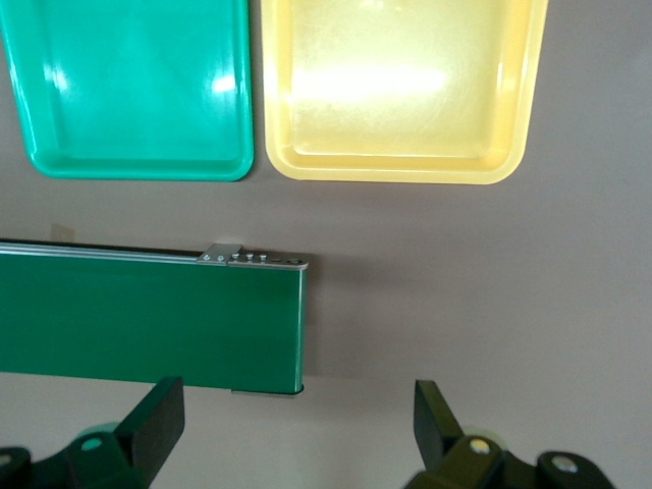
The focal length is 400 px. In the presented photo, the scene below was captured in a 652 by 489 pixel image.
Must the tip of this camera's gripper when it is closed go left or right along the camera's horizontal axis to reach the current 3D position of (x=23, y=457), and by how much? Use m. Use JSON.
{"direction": "left", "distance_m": 0.068}

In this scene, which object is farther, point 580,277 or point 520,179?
point 580,277

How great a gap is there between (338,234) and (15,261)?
348mm

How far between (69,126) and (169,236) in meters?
0.163

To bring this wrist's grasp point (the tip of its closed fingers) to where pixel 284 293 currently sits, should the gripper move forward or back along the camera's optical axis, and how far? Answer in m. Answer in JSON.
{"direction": "forward", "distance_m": 0.250}

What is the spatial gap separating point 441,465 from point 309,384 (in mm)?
443

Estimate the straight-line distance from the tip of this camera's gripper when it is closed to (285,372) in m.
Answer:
0.289

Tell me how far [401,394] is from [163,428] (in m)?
0.432

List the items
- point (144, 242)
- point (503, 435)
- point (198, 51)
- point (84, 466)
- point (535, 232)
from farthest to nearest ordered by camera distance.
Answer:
point (503, 435) > point (144, 242) > point (535, 232) > point (198, 51) > point (84, 466)

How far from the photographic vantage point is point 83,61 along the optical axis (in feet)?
1.381

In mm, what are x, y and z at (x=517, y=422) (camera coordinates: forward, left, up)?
(517, -249, -233)

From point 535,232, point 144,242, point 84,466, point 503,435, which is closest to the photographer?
point 84,466

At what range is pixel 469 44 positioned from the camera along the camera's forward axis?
39.3 cm

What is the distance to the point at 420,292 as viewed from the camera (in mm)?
473

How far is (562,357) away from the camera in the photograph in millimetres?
486

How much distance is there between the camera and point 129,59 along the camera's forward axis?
417 millimetres

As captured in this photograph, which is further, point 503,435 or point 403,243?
point 503,435

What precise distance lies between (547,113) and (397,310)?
270 millimetres

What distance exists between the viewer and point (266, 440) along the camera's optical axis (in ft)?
1.798

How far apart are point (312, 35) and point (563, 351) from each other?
471 millimetres

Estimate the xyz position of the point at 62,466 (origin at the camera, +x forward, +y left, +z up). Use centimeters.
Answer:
(9.9, 6.7, -5.6)

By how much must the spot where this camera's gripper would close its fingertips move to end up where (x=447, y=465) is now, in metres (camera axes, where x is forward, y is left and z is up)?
(-0.067, -0.040, 0.005)

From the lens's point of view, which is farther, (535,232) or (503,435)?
(503,435)

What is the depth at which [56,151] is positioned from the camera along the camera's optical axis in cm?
44.6

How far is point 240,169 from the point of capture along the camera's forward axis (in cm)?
42.4

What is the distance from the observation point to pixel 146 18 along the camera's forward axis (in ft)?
1.328

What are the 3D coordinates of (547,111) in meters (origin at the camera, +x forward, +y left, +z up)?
(0.407, -0.228, 0.140)
